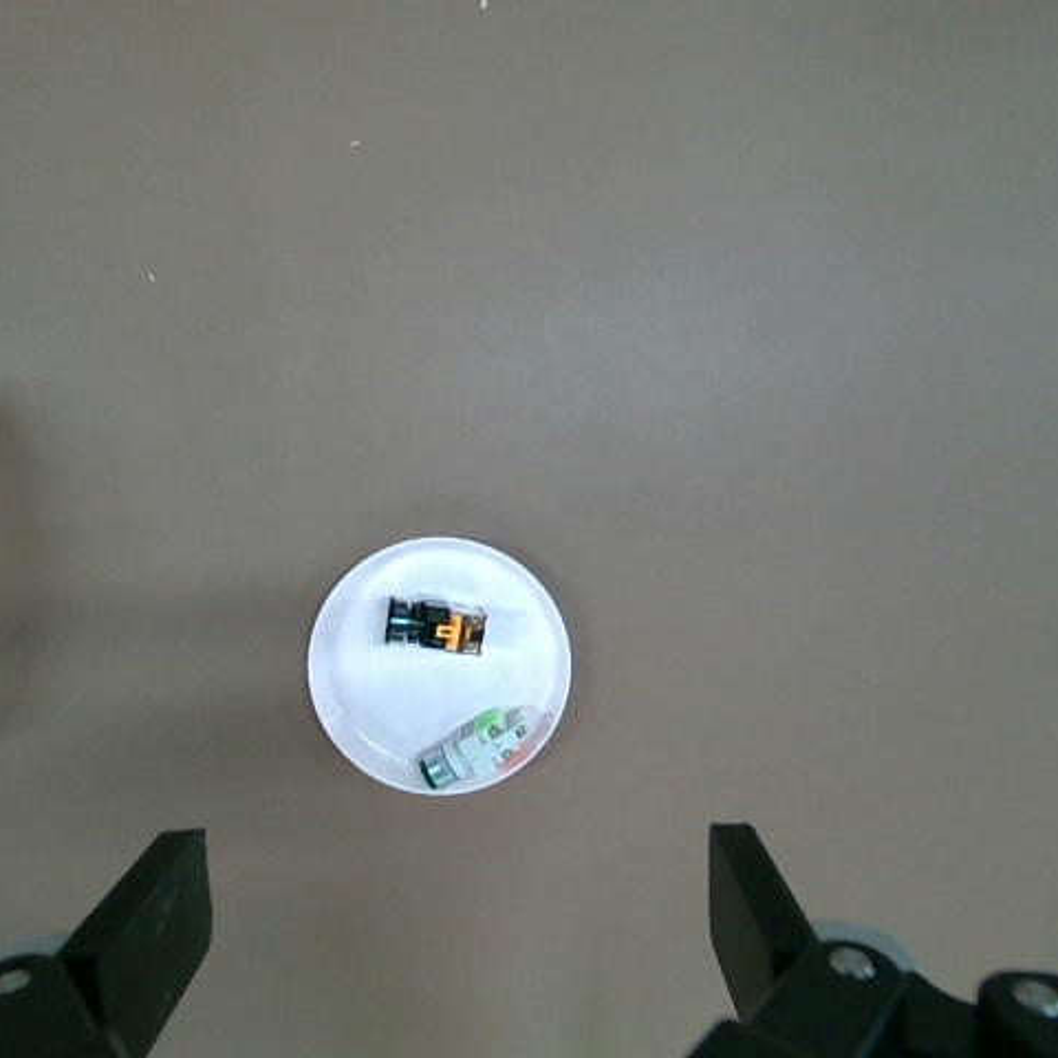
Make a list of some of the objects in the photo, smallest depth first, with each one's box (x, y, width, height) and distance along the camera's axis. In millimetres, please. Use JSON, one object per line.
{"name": "white green electrical connector", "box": [419, 708, 117, 81], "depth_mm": 586}
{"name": "white round plate", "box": [309, 538, 262, 258], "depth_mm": 616}

